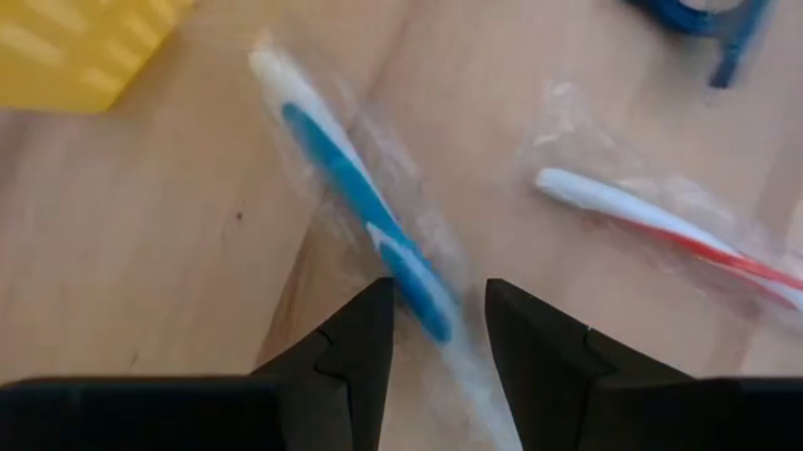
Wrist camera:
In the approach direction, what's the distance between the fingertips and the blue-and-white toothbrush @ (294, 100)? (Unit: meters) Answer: Roughly 0.015 meters ahead of the tips.
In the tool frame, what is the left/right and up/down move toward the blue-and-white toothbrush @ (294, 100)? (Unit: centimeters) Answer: The gripper should go 3.9 centimeters left and 5.1 centimeters up.
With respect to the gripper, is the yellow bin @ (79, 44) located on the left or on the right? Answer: Left, no doubt.
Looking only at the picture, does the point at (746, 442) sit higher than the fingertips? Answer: No.
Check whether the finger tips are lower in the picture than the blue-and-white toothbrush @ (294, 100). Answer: Yes.
